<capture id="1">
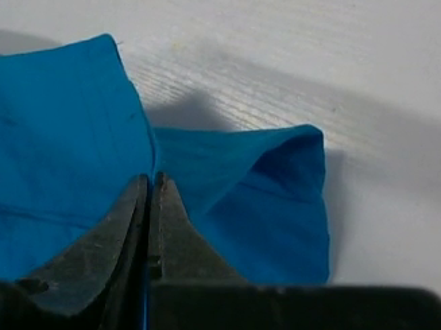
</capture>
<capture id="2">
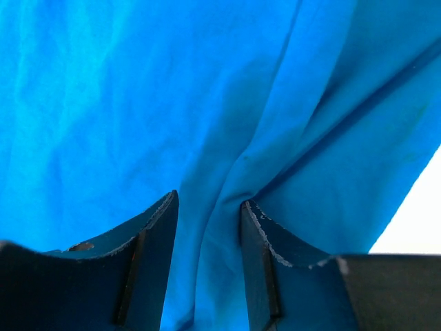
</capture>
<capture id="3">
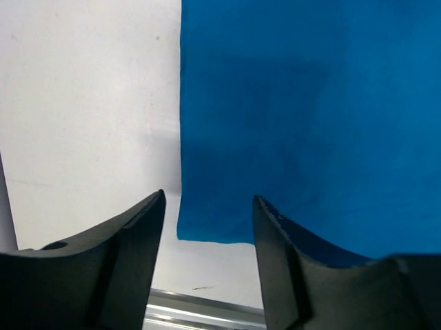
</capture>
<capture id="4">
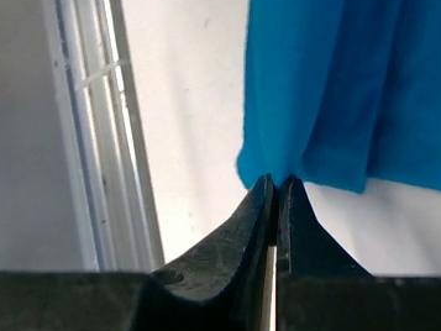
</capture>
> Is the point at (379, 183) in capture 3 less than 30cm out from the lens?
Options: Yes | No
Yes
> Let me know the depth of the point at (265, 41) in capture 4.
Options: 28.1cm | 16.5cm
16.5cm
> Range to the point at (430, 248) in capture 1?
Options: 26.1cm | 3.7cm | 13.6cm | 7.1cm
26.1cm
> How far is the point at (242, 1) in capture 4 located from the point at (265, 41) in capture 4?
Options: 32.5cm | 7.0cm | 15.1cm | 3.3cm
7.0cm
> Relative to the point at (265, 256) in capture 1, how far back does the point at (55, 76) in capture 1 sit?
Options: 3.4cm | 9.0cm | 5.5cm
5.5cm
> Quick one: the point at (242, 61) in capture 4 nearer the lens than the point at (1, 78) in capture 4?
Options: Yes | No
Yes
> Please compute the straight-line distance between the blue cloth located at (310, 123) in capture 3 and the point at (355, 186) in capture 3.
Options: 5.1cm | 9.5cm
5.1cm
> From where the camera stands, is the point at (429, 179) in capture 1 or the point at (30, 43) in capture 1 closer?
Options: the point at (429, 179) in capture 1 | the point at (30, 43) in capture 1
the point at (429, 179) in capture 1
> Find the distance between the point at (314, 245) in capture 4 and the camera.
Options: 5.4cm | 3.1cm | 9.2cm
9.2cm
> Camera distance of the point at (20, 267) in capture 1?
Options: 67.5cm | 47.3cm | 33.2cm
33.2cm
